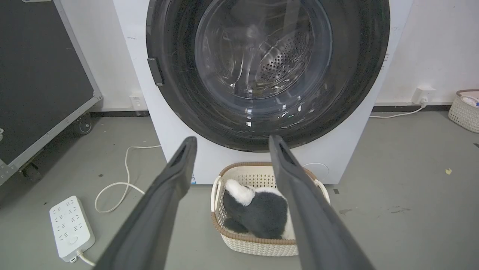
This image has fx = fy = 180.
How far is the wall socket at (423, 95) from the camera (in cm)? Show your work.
Actual size ≈ 10.9 cm
Opposite edges: (414, 92), (432, 99)
Size in the image = √((432 − 414)² + (99 − 92)²) = 19 px
Depth = focal length × actual size / size in the image = 180 × 10.9 / 19 = 103.3 cm
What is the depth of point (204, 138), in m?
0.555
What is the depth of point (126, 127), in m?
1.100
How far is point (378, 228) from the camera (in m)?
0.558
